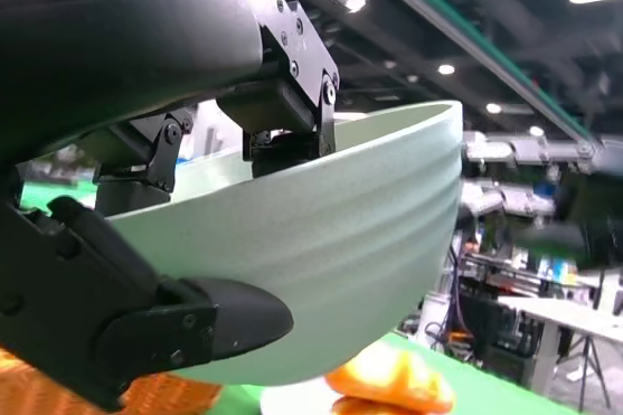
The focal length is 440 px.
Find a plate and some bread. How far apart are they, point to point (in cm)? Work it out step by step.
Plate: at (293, 411), depth ≈ 42.1 cm
Bread: at (388, 375), depth ≈ 38.6 cm
Difference in the image plane ≈ 9.6 cm
Depth difference = 42.1 - 38.6 = 3.5 cm
Total distance = sqrt(difference in the image plane^2 + depth difference^2) = sqrt(9.6^2 + 3.5^2) = 10.2 cm
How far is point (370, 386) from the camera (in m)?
0.383
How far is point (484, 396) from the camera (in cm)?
58.8
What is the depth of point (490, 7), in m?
3.944
